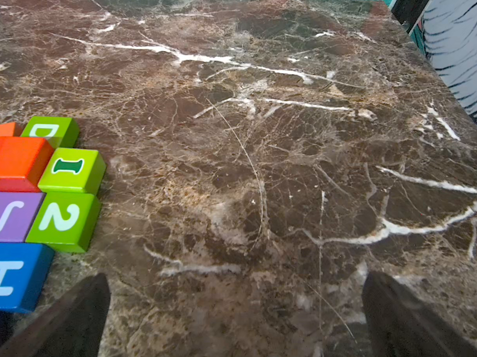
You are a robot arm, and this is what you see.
The lateral shift required before the jaws line up with the blue block seen at [9, 275] is 117 millimeters to the left.
The fingertips would draw even with the blue block seen at [9, 275] after a forward move of 30 millimeters.
